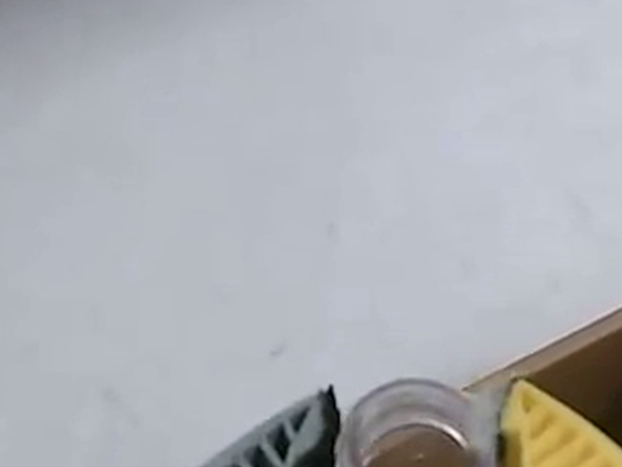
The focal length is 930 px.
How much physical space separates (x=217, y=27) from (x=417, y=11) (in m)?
0.068

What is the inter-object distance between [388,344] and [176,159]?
0.305 feet

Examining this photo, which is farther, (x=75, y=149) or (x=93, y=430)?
(x=75, y=149)

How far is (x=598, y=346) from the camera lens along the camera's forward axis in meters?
0.182

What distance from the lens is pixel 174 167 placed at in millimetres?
290

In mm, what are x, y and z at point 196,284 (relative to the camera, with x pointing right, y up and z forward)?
(-32, -14, 264)

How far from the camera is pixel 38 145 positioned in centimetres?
30.2

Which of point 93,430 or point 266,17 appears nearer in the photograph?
point 93,430

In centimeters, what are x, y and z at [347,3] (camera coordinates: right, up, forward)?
(1.3, 7.9, 32.1)

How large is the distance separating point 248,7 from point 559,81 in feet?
0.361

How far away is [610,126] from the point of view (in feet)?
0.910

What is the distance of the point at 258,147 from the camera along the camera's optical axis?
29.0cm

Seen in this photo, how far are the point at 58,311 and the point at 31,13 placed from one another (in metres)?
0.124

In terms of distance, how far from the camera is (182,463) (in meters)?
0.235

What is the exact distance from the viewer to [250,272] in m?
0.264

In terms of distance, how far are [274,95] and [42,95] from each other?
0.076m

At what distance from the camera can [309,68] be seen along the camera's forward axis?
0.306 metres

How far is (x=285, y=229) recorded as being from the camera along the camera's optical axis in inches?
10.68

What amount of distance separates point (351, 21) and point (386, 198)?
0.247 ft

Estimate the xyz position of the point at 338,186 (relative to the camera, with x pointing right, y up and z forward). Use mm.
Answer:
(8, 14, 278)
